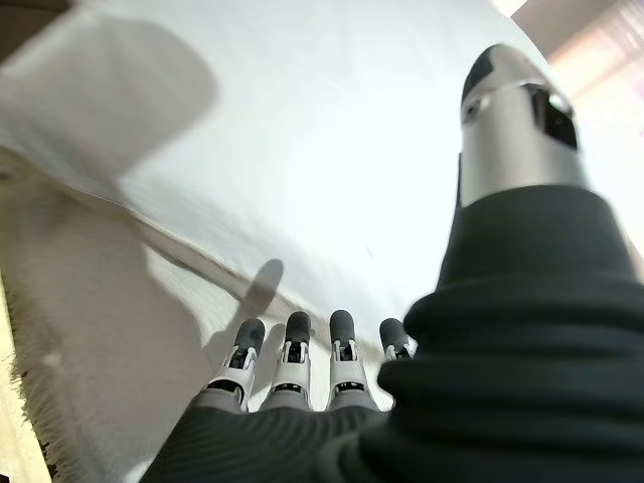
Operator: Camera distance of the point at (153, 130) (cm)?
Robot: 22.3 cm.
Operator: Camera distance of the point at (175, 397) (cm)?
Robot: 22.2 cm.
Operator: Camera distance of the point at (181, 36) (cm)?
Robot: 25.1 cm.
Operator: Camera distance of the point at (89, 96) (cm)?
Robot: 22.6 cm.
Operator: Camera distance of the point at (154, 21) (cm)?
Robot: 25.4 cm.
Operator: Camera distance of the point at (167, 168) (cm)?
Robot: 21.9 cm.
